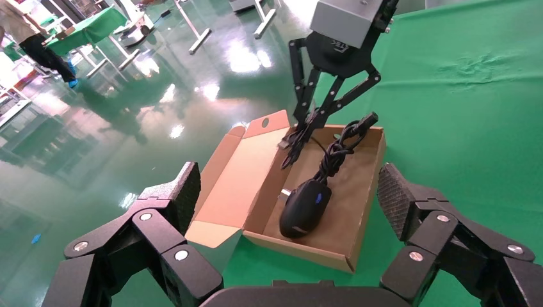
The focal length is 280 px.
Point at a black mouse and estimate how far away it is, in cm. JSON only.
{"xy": [308, 199], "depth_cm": 44.3}
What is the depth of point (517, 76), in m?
0.482
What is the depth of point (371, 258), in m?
0.396
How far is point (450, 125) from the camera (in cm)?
47.6
